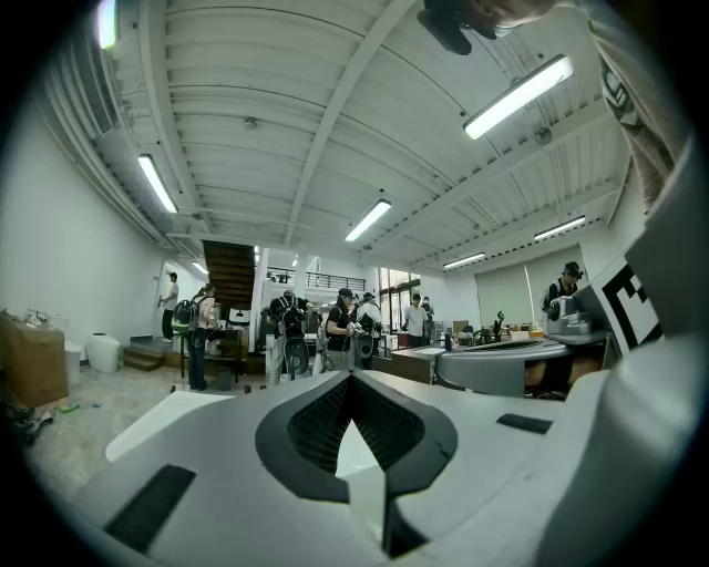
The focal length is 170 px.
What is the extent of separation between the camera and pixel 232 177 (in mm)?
979

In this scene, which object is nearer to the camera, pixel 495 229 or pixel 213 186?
pixel 213 186

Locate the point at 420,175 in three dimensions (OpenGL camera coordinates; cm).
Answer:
(47.0, 79.1, -105.2)

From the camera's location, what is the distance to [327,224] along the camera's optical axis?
1730 mm

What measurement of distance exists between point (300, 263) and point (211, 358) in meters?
1.431

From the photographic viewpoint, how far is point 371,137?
0.786 m

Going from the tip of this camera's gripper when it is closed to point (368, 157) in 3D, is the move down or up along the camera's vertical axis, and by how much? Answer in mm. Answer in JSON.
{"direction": "up", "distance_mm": 872}

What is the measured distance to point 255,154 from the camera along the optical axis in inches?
32.71

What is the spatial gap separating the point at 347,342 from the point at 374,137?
1.316 metres

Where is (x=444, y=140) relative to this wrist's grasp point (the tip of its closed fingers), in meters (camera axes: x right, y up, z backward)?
(0.522, 0.913, -0.635)

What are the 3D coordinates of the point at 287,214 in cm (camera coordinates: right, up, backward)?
(-67.3, 68.7, -151.4)

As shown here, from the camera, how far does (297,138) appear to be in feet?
2.536

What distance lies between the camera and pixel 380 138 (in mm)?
792

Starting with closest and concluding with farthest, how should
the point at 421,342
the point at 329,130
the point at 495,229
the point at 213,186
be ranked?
the point at 329,130
the point at 213,186
the point at 495,229
the point at 421,342

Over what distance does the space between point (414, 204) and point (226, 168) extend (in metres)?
1.545

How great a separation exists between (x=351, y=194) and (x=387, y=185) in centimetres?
29.7

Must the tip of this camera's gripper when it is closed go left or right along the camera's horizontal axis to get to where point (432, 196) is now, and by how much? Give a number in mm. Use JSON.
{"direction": "right", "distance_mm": 646}

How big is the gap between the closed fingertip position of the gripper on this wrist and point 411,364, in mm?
807

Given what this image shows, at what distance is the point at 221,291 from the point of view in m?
2.119

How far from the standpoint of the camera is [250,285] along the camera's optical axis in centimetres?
230.6

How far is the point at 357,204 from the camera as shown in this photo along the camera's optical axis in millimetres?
1408

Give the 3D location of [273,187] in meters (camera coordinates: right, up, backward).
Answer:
(-0.659, 0.768, -1.149)

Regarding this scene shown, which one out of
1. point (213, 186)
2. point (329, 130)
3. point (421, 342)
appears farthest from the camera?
point (421, 342)

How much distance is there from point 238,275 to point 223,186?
1.443 meters

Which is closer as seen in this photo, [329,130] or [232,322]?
[329,130]

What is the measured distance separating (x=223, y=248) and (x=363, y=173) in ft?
6.517

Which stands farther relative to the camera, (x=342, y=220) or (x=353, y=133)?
(x=342, y=220)
